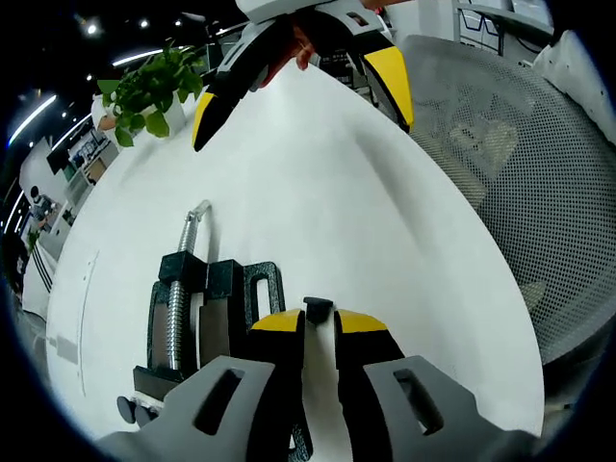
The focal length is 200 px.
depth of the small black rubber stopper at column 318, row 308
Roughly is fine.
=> 12 cm.
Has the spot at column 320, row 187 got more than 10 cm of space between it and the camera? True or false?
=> True.
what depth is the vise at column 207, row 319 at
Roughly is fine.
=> 11 cm.
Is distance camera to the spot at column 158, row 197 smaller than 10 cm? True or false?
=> False.
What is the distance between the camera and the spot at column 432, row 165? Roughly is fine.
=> 20 cm.
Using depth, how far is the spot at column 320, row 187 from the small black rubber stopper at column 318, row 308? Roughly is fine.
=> 12 cm.
